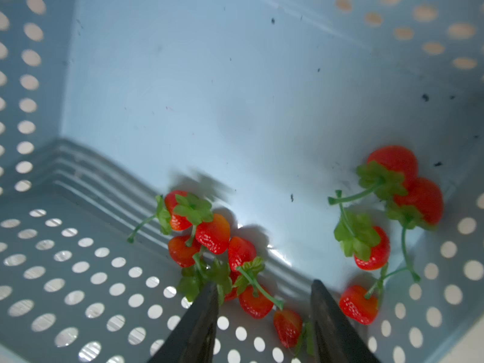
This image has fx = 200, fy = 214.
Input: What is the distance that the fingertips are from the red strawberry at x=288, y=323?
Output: About 3 inches
